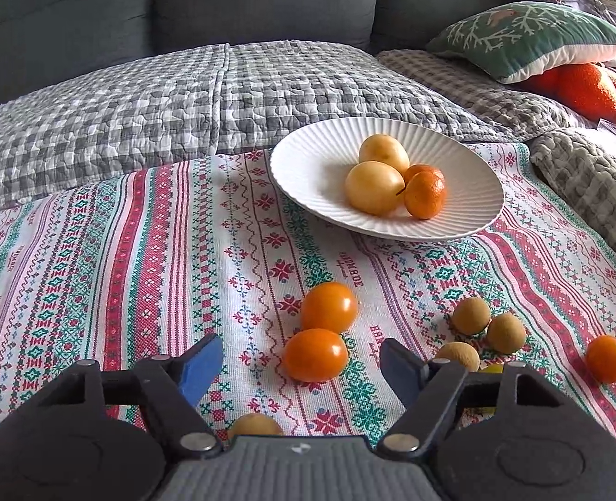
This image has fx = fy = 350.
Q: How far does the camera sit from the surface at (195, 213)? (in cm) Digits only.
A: 28.8
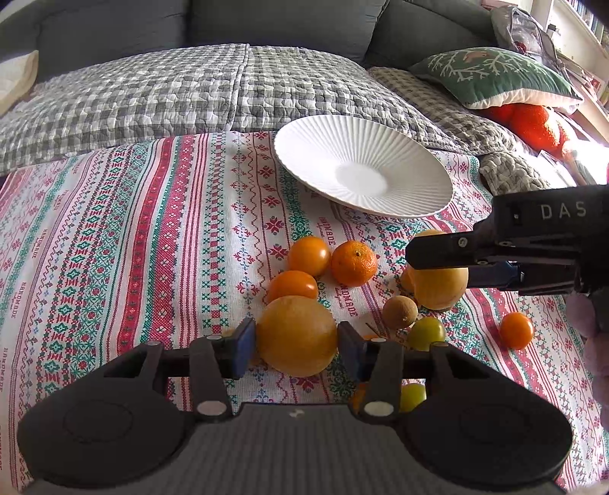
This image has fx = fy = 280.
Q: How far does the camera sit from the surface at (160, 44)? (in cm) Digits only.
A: 57.9
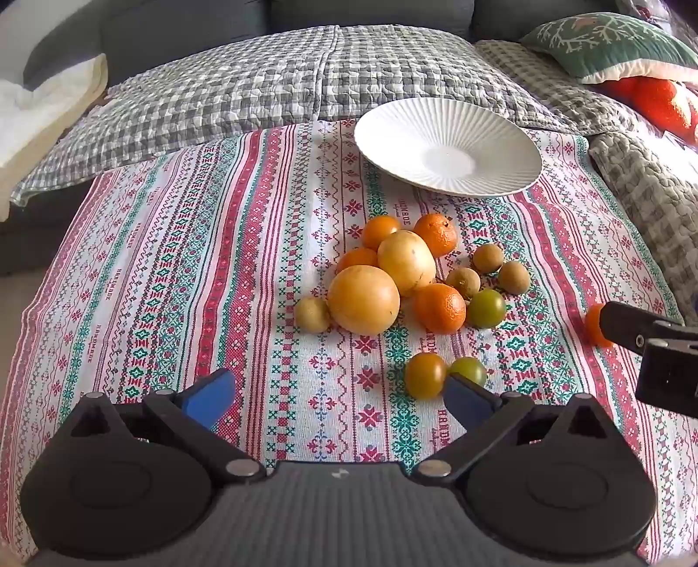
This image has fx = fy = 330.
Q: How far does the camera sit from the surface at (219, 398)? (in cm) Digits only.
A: 12.0
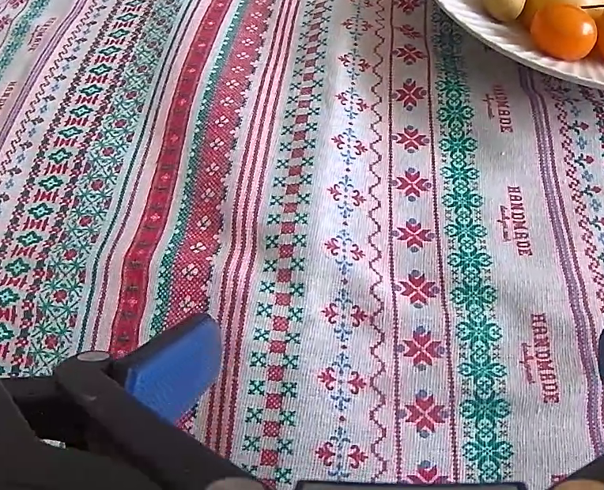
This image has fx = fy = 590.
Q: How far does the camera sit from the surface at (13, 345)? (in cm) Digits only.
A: 24.5
